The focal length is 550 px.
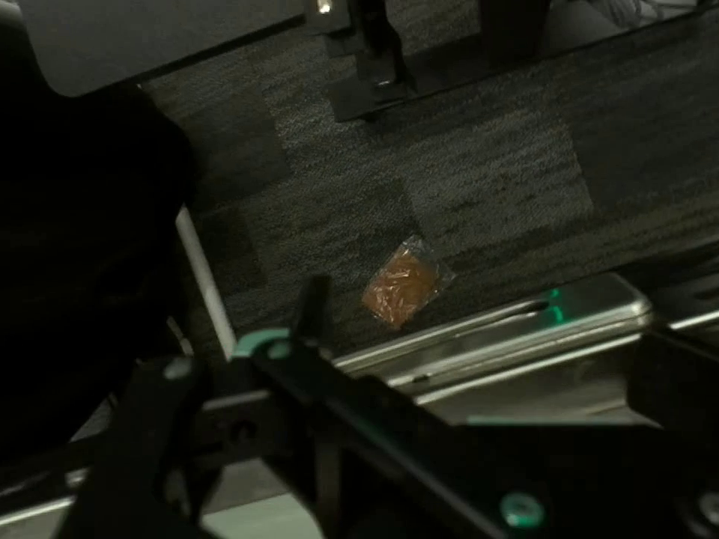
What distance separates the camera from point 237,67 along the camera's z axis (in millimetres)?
1101

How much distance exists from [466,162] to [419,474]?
997 mm

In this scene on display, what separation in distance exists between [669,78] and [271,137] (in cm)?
73.6

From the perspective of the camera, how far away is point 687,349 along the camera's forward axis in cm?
12.9

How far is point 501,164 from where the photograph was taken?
1.012 metres

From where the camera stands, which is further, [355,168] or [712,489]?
[355,168]

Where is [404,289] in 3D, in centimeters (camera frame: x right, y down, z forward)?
(8.9, 3.9, 108.8)

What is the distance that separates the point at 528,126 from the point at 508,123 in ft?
0.116

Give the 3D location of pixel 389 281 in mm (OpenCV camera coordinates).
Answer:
(61, 23, 1093)

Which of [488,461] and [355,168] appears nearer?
[488,461]

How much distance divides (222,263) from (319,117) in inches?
14.51

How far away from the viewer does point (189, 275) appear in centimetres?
119.3

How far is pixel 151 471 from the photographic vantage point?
8.3cm

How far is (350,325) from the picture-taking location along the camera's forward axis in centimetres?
113.1

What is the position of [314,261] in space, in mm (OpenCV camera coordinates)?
(-90, -16, 1124)

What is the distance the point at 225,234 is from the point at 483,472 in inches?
44.71

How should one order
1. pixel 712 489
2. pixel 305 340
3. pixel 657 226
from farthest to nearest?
pixel 657 226, pixel 305 340, pixel 712 489

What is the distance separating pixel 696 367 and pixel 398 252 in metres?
0.957

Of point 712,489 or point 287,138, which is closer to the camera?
point 712,489

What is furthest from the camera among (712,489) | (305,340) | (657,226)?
(657,226)

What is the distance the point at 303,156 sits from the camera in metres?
1.095

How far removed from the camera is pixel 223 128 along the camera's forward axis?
112.6 centimetres

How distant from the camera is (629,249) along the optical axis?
98.3cm
